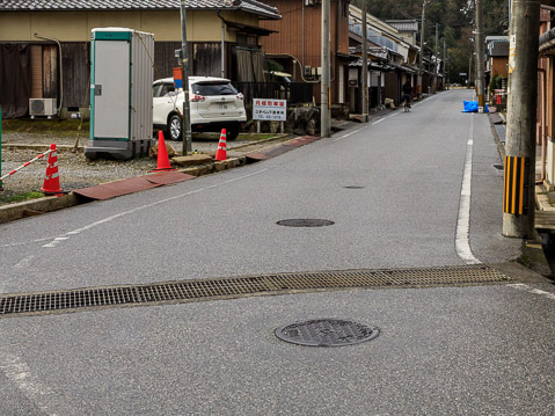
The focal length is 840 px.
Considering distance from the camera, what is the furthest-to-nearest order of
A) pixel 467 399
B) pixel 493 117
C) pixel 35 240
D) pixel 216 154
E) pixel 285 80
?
pixel 493 117
pixel 285 80
pixel 216 154
pixel 35 240
pixel 467 399

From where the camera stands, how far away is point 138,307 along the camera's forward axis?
7379 mm

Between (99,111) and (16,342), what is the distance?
13.3 meters

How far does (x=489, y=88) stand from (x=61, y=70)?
1451 inches

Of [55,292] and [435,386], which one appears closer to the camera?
[435,386]

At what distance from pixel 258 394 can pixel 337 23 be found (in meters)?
41.2

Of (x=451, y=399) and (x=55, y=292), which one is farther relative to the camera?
(x=55, y=292)

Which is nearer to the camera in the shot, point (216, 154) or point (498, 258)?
point (498, 258)

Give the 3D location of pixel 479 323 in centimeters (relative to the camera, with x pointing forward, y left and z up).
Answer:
(675, -162, -93)

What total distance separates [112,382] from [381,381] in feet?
5.58

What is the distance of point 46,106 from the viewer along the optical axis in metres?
30.2

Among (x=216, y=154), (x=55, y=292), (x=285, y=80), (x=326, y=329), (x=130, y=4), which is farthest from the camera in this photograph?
(x=285, y=80)

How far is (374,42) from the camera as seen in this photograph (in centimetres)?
6673

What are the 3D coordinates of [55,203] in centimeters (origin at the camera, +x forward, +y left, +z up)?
(1327, 339, 9)

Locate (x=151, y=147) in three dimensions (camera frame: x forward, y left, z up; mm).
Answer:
(20697, 3038, 1474)

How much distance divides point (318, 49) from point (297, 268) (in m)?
34.6

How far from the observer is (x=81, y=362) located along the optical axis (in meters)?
5.96

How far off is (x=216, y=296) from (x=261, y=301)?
0.48 meters

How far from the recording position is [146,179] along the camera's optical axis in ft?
54.0

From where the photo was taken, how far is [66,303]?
7.59 m

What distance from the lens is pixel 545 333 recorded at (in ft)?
21.2

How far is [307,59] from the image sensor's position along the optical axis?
42.4 metres

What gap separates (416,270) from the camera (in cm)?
876
